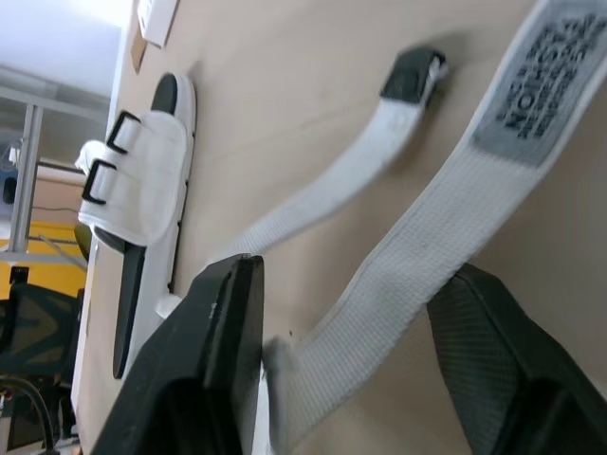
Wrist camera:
Report the point-to-point distance between the surface at [545, 157] and the surface at [303, 349]. approx. 2.7 inches
Please determine how far apart the surface at [277, 387] and the surface at [435, 260] are. approx. 1.8 inches
Which one is more in the foreground, the surface at [439, 45] or the surface at [545, 157]? the surface at [545, 157]
Estimate how far the surface at [439, 45] lies from the surface at [473, 200] in the physical scene. approx. 2.2 inches
